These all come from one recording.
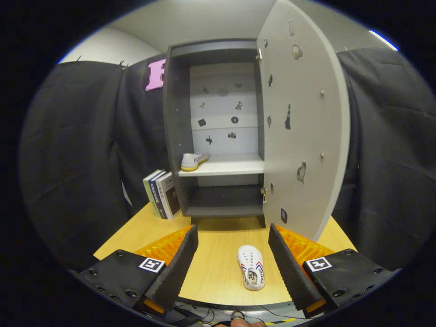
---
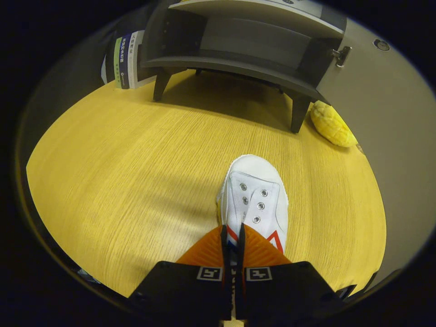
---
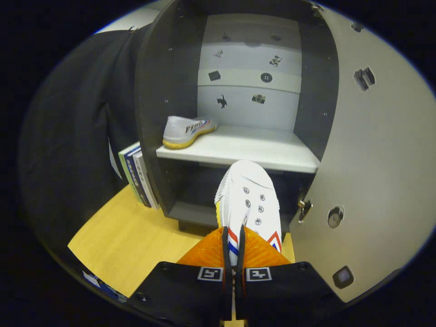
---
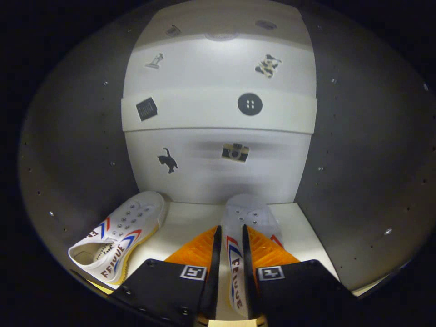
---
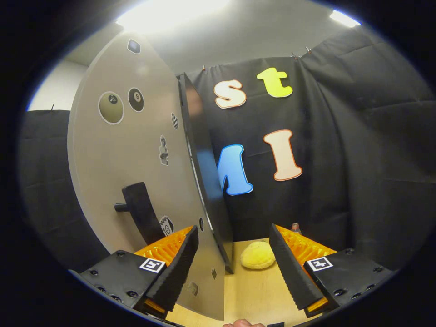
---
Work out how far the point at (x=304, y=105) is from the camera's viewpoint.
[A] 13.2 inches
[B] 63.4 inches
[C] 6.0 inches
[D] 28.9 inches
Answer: [D]
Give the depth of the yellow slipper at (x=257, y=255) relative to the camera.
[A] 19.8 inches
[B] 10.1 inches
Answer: [A]
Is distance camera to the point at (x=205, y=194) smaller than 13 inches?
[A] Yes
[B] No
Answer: [B]
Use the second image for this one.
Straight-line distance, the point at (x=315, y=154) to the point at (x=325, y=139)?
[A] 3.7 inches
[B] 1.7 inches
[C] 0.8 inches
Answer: [A]
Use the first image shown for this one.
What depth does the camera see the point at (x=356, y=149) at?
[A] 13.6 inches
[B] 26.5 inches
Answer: [B]
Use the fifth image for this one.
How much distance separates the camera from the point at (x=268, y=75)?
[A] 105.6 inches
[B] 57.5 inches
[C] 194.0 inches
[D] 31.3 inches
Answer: [D]
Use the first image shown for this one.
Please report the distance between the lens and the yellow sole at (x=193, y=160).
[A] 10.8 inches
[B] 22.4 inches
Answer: [B]
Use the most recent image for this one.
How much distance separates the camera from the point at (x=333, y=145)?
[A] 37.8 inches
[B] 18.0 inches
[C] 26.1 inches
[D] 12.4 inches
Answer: [C]
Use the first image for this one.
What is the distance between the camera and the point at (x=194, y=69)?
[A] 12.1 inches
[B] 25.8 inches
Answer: [B]
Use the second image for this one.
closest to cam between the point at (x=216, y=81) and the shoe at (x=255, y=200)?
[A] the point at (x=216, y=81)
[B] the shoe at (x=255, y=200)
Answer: [B]
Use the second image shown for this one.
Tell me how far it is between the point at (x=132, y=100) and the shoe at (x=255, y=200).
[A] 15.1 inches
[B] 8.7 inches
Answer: [A]
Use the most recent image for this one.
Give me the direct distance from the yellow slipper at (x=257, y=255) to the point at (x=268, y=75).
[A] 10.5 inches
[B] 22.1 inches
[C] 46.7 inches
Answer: [C]
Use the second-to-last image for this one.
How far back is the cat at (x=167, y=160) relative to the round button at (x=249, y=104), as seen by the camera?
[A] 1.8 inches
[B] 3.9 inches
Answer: [A]
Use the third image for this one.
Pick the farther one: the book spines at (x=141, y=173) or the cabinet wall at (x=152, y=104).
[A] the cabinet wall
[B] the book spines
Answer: [B]
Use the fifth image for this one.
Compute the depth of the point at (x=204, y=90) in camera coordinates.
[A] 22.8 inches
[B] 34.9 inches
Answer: [B]
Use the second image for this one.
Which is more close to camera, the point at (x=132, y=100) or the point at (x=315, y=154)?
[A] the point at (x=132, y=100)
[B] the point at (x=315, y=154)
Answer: [B]
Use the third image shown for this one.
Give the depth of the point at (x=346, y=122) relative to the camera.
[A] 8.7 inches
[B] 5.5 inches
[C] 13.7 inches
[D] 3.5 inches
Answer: [B]
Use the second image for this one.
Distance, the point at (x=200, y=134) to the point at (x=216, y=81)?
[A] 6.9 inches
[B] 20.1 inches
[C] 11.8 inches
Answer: [C]
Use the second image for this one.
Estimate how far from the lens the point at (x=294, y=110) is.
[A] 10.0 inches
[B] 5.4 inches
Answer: [A]
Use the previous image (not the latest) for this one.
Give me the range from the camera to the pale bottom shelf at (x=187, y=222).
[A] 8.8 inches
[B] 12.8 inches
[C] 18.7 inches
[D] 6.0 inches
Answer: [A]
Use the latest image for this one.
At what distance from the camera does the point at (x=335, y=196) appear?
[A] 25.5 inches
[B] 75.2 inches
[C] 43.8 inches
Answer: [A]
